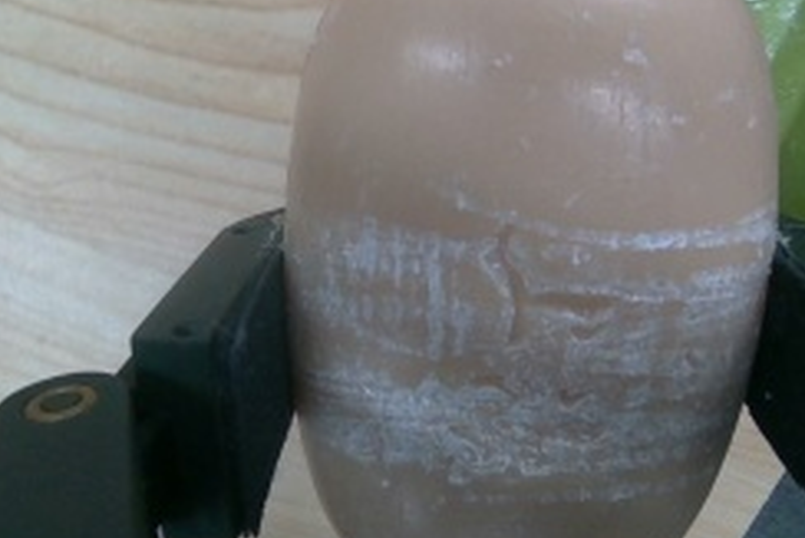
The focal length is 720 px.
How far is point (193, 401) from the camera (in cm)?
6.8
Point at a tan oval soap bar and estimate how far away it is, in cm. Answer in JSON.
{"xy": [529, 209], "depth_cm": 7.0}
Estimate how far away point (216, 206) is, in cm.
16.9
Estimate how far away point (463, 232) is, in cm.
7.1
